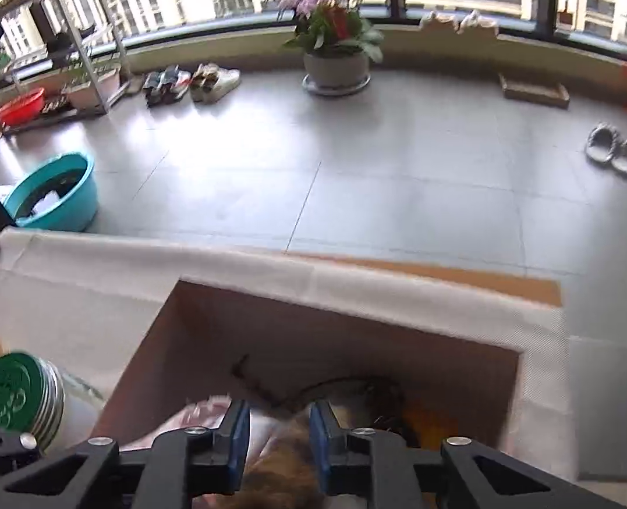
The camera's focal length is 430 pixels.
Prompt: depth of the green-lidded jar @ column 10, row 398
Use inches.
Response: It's roughly 7.3 inches from the lens.

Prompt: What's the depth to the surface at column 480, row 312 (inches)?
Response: 11.1 inches from the camera.

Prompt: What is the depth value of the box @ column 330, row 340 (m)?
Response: 0.241 meters from the camera.

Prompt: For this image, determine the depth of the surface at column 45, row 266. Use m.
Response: The camera is 0.378 meters from the surface at column 45, row 266.

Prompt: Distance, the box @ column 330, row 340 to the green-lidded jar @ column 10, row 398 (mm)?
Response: That's roughly 186 millimeters.

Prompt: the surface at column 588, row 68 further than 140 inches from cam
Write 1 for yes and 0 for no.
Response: 0

